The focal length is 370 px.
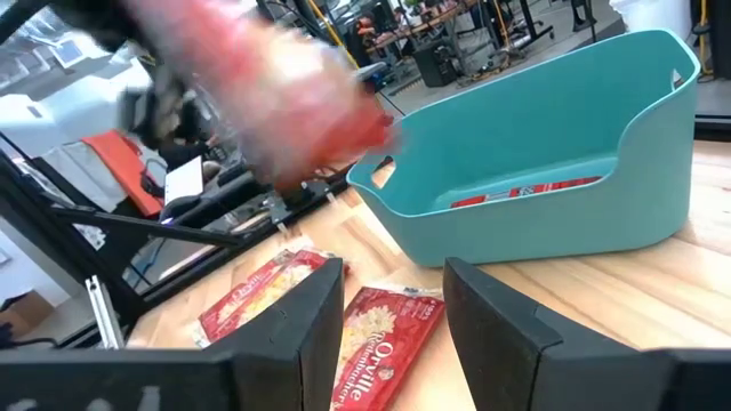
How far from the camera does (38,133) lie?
14.101 ft

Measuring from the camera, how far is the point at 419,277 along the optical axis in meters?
0.399

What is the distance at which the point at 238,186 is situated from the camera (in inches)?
40.15

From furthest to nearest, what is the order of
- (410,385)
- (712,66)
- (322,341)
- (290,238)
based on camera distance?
1. (712,66)
2. (290,238)
3. (410,385)
4. (322,341)

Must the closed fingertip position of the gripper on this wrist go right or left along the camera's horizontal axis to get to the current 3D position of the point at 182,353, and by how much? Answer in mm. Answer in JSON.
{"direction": "left", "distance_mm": 28}

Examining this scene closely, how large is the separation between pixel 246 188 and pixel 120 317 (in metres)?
0.450

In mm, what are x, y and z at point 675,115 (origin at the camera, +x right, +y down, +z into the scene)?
(194, -55, 224)

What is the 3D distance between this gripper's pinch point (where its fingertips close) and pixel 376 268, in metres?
0.351

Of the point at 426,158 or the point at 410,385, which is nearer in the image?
the point at 410,385

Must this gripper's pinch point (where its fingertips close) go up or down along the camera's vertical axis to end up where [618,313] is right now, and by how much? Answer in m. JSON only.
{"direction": "down", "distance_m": 0.057}

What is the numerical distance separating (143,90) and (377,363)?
282 mm

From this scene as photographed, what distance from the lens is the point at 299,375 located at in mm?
58

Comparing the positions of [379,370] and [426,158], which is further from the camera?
[426,158]

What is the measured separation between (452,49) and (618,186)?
4912 millimetres

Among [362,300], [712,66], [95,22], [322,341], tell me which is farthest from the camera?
[712,66]

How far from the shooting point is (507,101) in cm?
40.3

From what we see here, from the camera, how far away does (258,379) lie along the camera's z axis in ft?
0.136

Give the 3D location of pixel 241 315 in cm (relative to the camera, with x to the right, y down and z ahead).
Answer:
(-15.6, 14.5, 48.8)

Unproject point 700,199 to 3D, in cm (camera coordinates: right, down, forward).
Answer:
(28.4, -0.6, 30.4)

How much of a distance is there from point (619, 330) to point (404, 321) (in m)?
0.166

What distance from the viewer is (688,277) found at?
25.3 cm

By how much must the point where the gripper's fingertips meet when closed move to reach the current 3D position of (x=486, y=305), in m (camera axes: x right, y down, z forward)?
(0.016, 0.002, -0.033)

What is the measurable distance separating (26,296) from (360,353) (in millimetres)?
5664

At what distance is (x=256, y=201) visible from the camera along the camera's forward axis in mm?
1012

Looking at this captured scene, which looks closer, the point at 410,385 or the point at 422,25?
the point at 410,385

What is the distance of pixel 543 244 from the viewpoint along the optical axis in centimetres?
30.7
